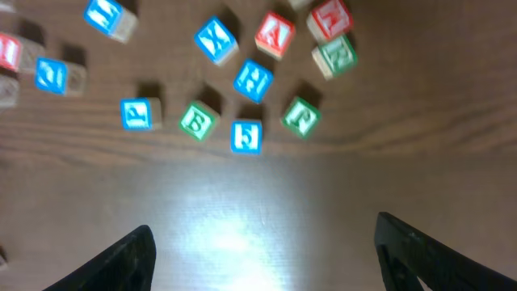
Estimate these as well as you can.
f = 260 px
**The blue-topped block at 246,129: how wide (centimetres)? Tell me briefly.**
The blue-topped block at 246,129 is roughly 3.1 centimetres across.

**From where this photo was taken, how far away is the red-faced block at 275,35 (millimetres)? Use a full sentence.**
Measured from the camera, the red-faced block at 275,35 is 246 millimetres away.

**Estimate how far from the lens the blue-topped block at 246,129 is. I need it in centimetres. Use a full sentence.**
Looking through the camera, the blue-topped block at 246,129 is about 26.3 centimetres away.

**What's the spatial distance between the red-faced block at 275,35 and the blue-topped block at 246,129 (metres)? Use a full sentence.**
The distance separating the red-faced block at 275,35 and the blue-topped block at 246,129 is roughly 0.094 metres.

